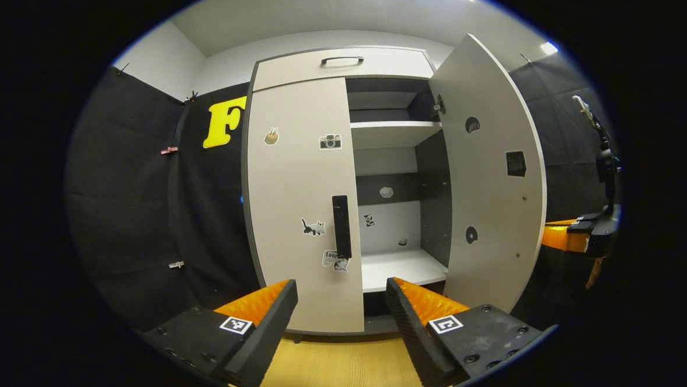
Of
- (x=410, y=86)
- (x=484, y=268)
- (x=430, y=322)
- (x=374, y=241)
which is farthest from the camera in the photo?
(x=374, y=241)

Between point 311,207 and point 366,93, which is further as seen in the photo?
point 366,93

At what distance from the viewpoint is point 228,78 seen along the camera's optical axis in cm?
77.7

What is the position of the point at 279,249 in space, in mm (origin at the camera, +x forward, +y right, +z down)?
(410, -153, 153)

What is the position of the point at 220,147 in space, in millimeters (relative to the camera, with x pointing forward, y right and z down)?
(773, -620, -268)

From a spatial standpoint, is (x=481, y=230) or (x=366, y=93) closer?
(x=481, y=230)

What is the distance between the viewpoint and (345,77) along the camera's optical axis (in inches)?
15.66

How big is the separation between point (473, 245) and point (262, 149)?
0.537 meters

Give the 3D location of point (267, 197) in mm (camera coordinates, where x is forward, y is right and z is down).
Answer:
(407, -177, 12)

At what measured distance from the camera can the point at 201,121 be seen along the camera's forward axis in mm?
756

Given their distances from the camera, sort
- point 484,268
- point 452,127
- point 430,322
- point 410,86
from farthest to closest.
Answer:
point 410,86 > point 452,127 > point 484,268 > point 430,322

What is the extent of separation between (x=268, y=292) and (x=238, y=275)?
97.8cm

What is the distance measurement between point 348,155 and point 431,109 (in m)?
0.296

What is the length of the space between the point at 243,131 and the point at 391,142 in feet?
1.497

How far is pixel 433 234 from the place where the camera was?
561mm

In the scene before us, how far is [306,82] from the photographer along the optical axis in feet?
1.304

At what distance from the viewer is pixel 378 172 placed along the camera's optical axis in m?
0.685

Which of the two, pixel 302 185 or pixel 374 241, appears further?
pixel 374 241

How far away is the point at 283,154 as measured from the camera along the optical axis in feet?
1.321

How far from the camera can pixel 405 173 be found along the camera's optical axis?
68.1cm

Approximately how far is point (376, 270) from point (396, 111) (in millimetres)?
662

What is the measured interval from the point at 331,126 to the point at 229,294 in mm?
1170

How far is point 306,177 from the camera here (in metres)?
0.402
